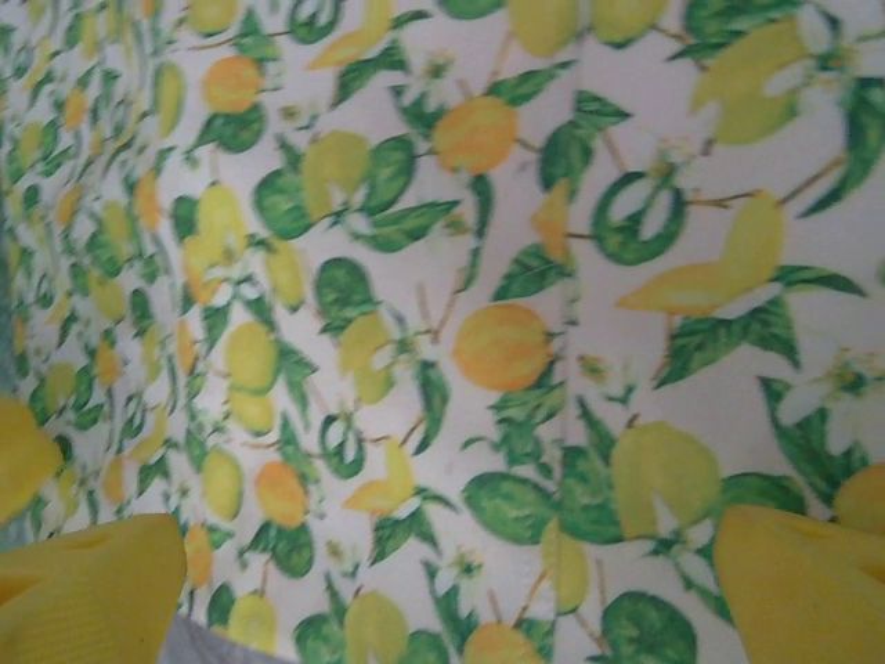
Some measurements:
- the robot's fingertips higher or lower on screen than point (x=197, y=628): Higher.
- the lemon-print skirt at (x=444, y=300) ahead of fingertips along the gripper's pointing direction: 7 centimetres.
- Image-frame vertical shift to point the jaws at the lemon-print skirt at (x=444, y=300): Up.
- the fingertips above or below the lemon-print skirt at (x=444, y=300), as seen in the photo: Below.
